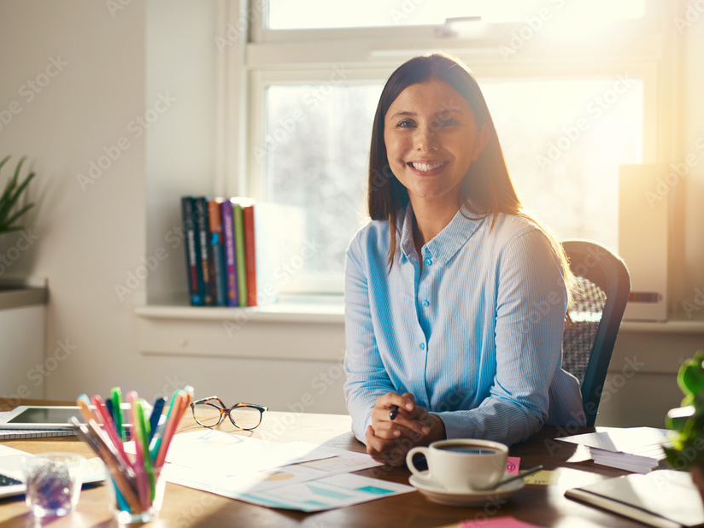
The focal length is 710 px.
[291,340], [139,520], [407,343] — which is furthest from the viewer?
[291,340]

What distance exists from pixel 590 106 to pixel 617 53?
18 centimetres

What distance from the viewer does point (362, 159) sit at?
2522 millimetres

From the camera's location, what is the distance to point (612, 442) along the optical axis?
42.5 inches

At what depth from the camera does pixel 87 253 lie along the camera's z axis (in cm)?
235

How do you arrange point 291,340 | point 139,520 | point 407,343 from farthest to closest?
point 291,340 → point 407,343 → point 139,520

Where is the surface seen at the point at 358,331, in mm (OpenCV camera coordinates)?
(13, 139, 1461)

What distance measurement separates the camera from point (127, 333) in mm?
2343

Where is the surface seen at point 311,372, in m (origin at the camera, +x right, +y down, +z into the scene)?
(-0.13, 0.34, 2.25)

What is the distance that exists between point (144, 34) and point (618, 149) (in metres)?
1.58

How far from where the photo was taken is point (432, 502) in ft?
2.79

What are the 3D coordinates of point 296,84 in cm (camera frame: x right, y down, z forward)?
(-20, -65, 256)

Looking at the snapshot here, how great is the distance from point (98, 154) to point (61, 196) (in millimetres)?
195

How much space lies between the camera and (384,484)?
3.04 feet

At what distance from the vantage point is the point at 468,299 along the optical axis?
1.35 meters

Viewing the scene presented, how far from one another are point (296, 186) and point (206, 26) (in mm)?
638

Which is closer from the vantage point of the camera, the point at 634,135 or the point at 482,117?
the point at 482,117

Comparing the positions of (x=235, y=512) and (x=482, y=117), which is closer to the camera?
(x=235, y=512)

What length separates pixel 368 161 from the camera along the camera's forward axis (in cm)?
158

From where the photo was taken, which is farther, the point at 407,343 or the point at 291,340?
the point at 291,340

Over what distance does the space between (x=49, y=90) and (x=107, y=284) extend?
680 millimetres

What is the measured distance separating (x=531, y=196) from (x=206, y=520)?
72.5 inches

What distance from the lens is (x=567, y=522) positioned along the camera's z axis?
78cm
